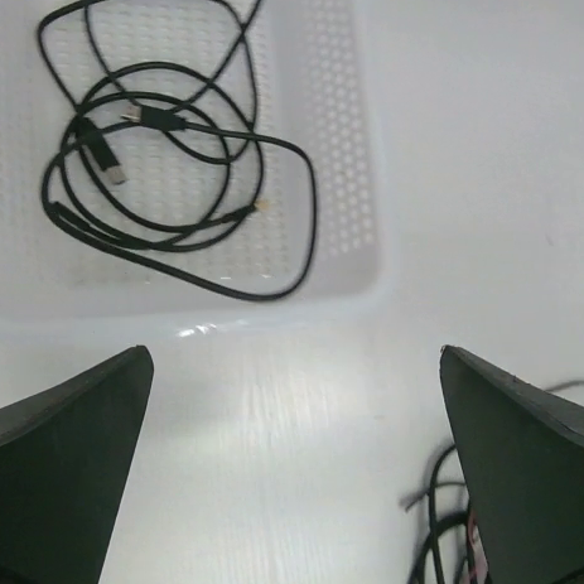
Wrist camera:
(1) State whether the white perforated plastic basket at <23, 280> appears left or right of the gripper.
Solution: Left.
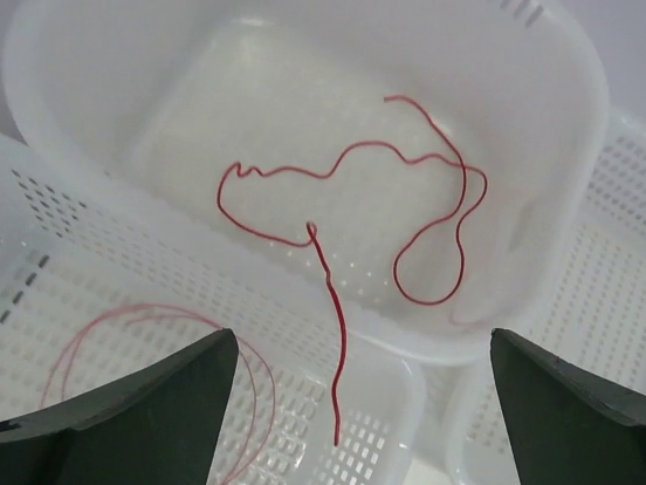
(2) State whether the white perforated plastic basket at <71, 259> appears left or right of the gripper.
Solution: Left.
